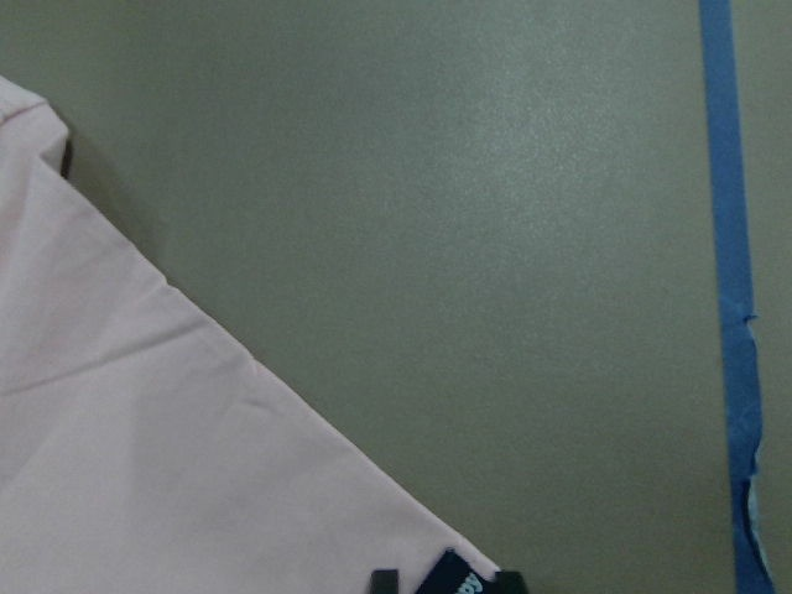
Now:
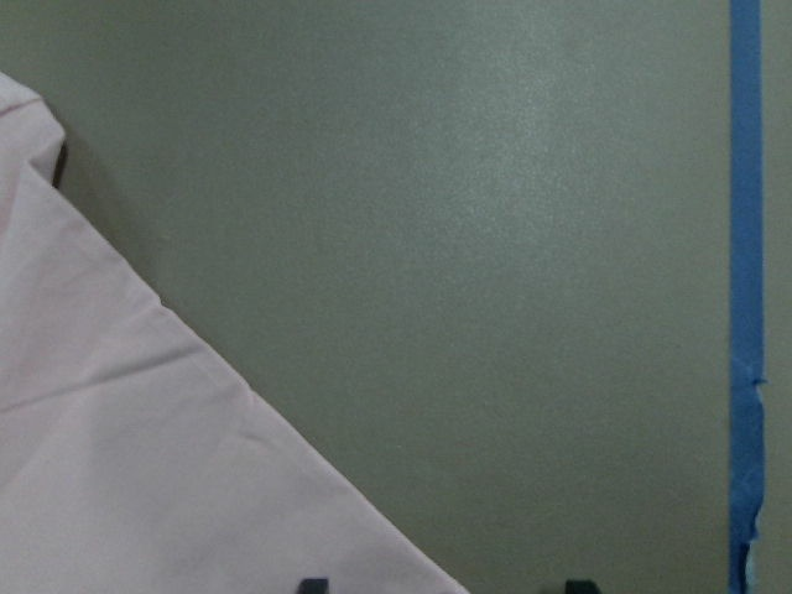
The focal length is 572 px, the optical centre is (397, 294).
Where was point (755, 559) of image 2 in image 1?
[757, 495]
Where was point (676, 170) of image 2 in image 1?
[653, 119]
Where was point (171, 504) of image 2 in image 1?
[183, 468]
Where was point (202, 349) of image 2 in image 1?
[206, 323]
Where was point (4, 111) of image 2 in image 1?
[13, 116]
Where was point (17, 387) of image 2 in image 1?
[37, 368]
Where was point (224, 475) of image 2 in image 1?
[231, 439]
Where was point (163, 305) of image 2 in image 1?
[169, 283]
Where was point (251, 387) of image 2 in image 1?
[253, 355]
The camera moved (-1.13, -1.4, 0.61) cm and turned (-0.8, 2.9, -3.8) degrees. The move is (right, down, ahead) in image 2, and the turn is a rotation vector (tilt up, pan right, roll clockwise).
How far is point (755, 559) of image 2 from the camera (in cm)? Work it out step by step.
Match in image 1: (757, 495)
Lens distortion: small
Without the rotation = (757, 495) rotated by (0.8, -2.9, 3.8) degrees = (703, 502)
Shift in y = 502 − 559 = -57 px
Pixels from centre = 502 − 294 = 208 px
Depth = (focal length × move down − pixels from centre × move ahead) ÷ shift = (572 × (-1.4) − 208 × 0.61) ÷ (-57) = (-800.8 − 126.88) ÷ (-57) = -927.68 ÷ (-57) = 16.3 cm
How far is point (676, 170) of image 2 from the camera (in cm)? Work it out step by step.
Match in image 1: (653, 119)
Lens distortion: small
Without the rotation = (653, 119) rotated by (0.8, -2.9, 3.8) degrees = (631, 130)
Shift in x = 631 − 676 = -45 px
Pixels from centre = 631 − 397 = 234 px
Depth = (focal length × move right − pixels from centre × move ahead) ÷ shift = (572 × (-1.13) − 234 × 0.61) ÷ (-45) = (-646.36 − 142.74) ÷ (-45) = -789.1 ÷ (-45) = 17.5 cm
